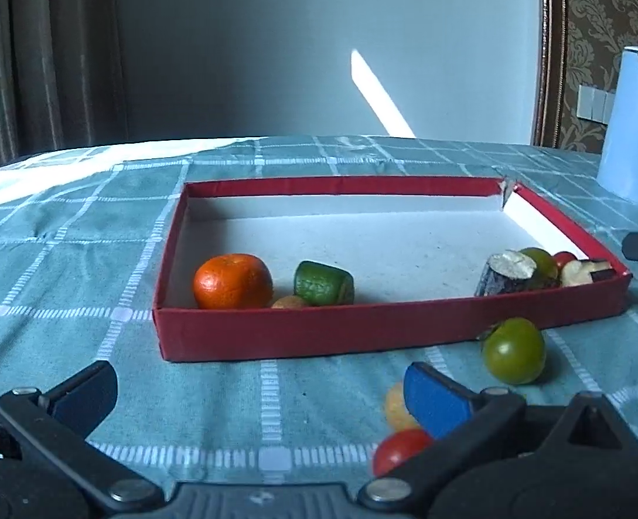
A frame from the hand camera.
1. What's the range from the camera to the green cut fruit at (323, 284) (metres)? Digits only.
0.234
2. distance camera the spot at (381, 153)
[metres] Digits only.
0.603
3. ok so the red tomato at (396, 451) and the red box at (390, 325), which one is further away from the camera in this shot
red box
4. What's the straight distance from the red box at (390, 325) over to the green cut fruit at (323, 284) (metres)? Digits only.
0.043
5. Looking at this photo, what's the depth of the green tomato at (513, 351) (metres)? Digits only.
0.200
6. Say whether the spot at (314, 69) is located less than 2 m from the camera that shot this. Answer yes or no.
yes
7. which one is more distant the spot at (418, 192) or the spot at (244, 12)
spot at (244, 12)
8. Who's closer to the camera, the spot at (197, 167) or the spot at (326, 269)?
spot at (326, 269)
